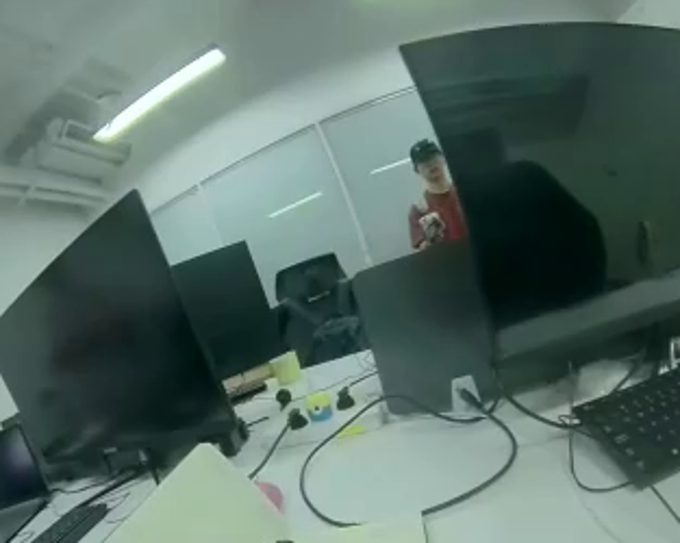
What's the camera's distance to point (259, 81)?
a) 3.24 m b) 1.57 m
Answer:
a) 3.24 m
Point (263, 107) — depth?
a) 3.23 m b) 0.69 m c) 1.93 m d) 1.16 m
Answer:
a) 3.23 m
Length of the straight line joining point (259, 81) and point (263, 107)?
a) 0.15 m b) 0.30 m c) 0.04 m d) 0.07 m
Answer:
b) 0.30 m
